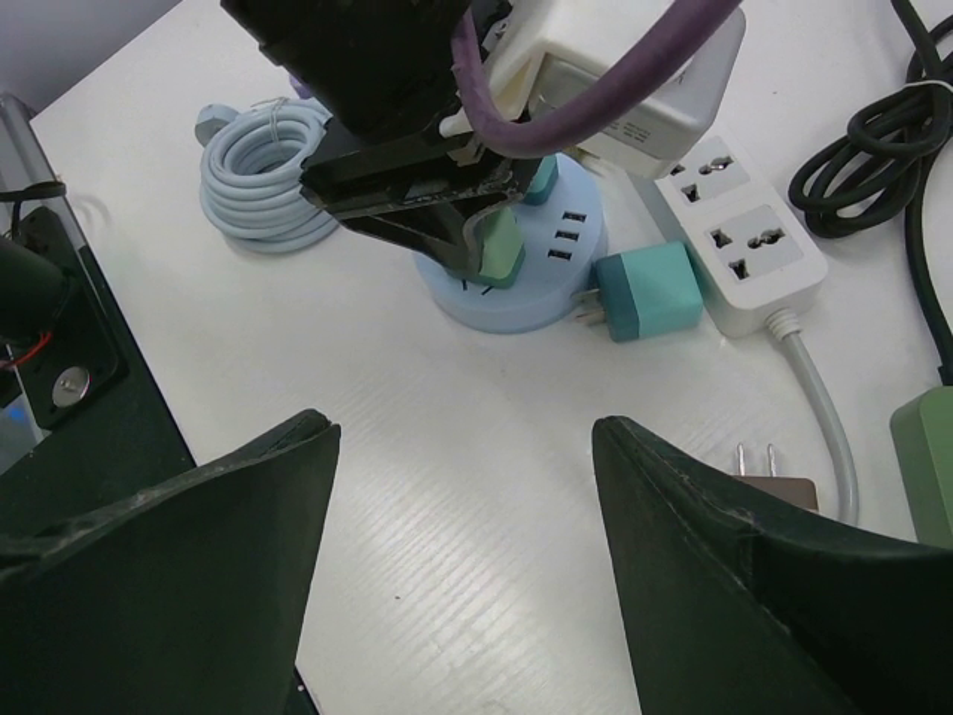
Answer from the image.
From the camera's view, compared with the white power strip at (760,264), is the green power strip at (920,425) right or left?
Right.

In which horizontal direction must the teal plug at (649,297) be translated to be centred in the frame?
Left.

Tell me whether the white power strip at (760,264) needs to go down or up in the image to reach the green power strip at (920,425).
Down.

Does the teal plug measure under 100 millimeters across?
Yes.

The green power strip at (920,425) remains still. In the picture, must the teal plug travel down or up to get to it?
Down.

